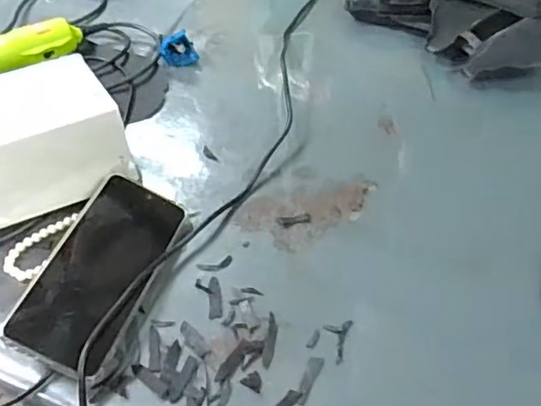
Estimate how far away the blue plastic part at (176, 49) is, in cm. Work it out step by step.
Edges: (158, 54), (198, 54)
Physical size ~ 4.6 cm
Apparent size = 198 - 158 = 40 px
Focal length ~ 570 px
Depth = focal length * physical size / apparent size = 570 * 4.6 / 40 = 65.5 cm
